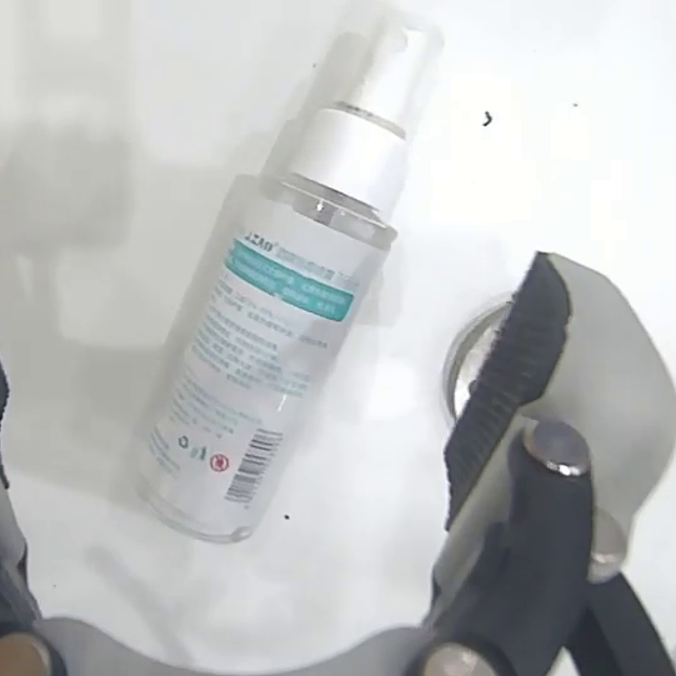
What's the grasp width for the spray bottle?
1.4 inches.

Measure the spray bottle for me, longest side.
5.9 inches.

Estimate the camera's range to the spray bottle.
5.9 inches.

